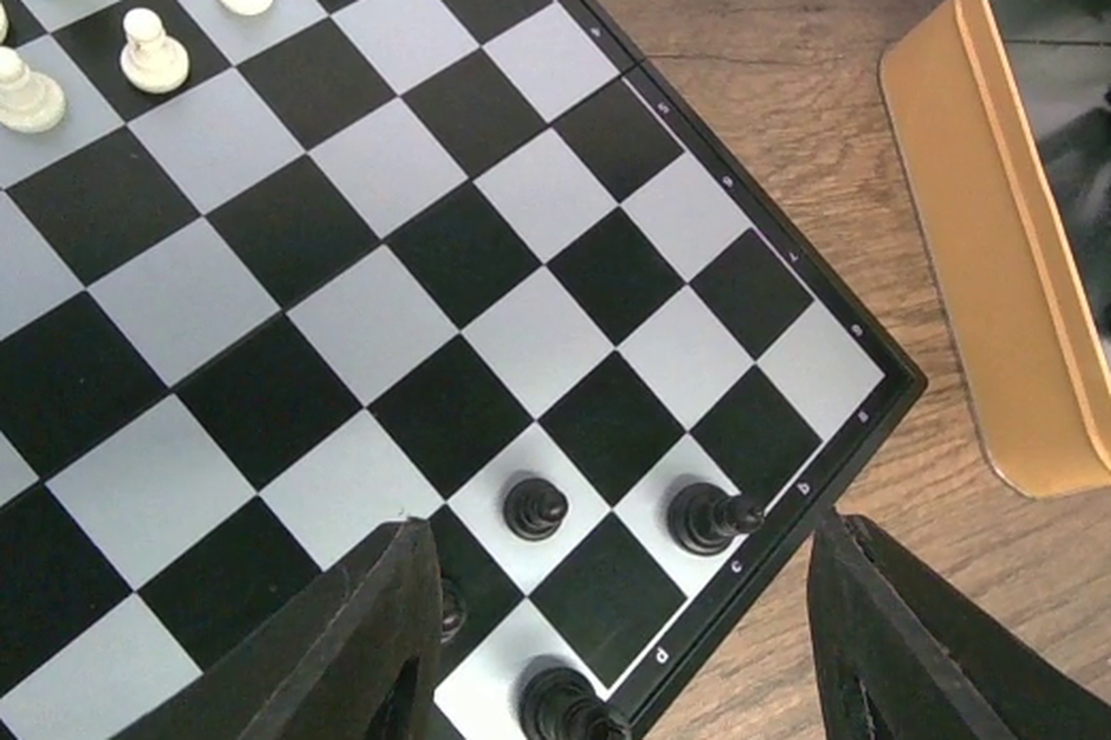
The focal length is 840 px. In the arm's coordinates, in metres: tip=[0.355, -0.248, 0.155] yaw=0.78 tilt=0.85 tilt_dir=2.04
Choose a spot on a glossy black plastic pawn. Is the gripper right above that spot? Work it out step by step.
Glossy black plastic pawn: pixel (709, 517)
Where the gripper would land: (458, 574)
Error right in the picture ≈ 0.063 m
Error up in the picture ≈ 0.014 m
Picture right, in the arm's axes = (cos(yaw), sin(yaw)) = (cos(0.78), sin(0.78)) = (0.711, 0.703)
Picture up, in the arm's axes = (-sin(yaw), cos(yaw)) = (-0.703, 0.711)
Move = error right × picture right + error up × picture up = 0.063 × (0.711, 0.703) + 0.014 × (-0.703, 0.711) = (0.035, 0.054) m
Goal = tip + move = (0.355, -0.248) + (0.035, 0.054) = (0.390, -0.194) m
Distance to move = √(0.035² + 0.054²) = 0.064 m
Lined up (within 0.02 m)? 0.064 ≥ 0.02, so no
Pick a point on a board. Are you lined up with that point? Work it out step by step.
Board: pixel (426, 251)
Where the gripper would land: (458, 574)
Error right in the picture ≈ -0.014 m
Error up in the picture ≈ 0.084 m
Picture right, in the arm's axes = (cos(yaw), sin(yaw)) = (cos(0.78), sin(0.78)) = (0.711, 0.703)
Picture up, in the arm's axes = (-sin(yaw), cos(yaw)) = (-0.703, 0.711)
Move = error right × picture right + error up × picture up = -0.014 × (0.711, 0.703) + 0.084 × (-0.703, 0.711) = (-0.069, 0.050) m
Goal = tip + move = (0.355, -0.248) + (-0.069, 0.050) = (0.286, -0.198) m
Distance to move = √((-0.069)² + 0.050²) = 0.085 m
Lined up (within 0.02 m)? 0.085 ≥ 0.02, so no
